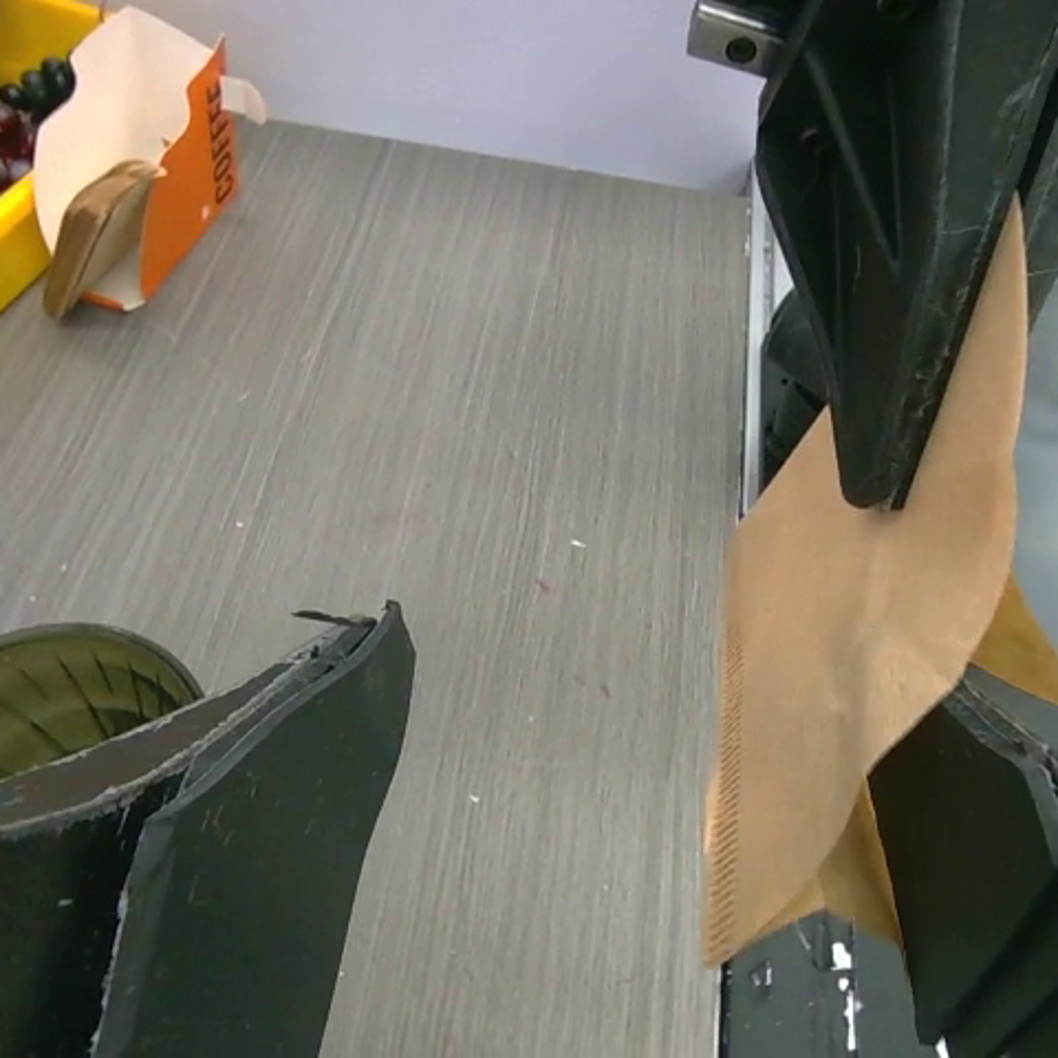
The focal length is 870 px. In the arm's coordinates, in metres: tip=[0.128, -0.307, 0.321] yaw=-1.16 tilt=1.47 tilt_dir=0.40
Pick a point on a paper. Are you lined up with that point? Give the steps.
Paper: at (860, 611)
Where the gripper would land if it went straight down: (572, 936)
Offset right in the picture: about 0.035 m
Offset up in the picture: about -0.002 m
Picture right, in the arm's axes = (cos(yaw), sin(yaw)) = (cos(-1.16), sin(-1.16)) = (0.399, -0.917)
Picture up, in the arm's axes = (-sin(yaw), cos(yaw)) = (0.917, 0.399)
Move = offset right * picture right + offset up * picture up = 0.035 * (0.399, -0.917) + (-0.002) * (0.917, 0.399) = (0.012, -0.033) m
New position = tip + move = (0.128, -0.307) + (0.012, -0.033) = (0.140, -0.340) m
Distance to move = sqrt(0.012^2 + (-0.033)^2) = 0.035 m
Lined up (within 0.02 m)? 0.035 >= 0.02, so no
